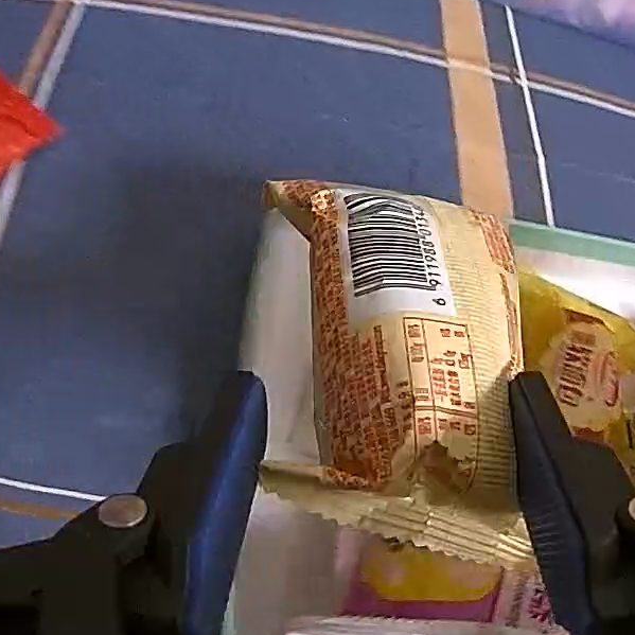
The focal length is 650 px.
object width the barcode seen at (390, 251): 2 centimeters
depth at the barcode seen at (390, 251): 14 centimeters
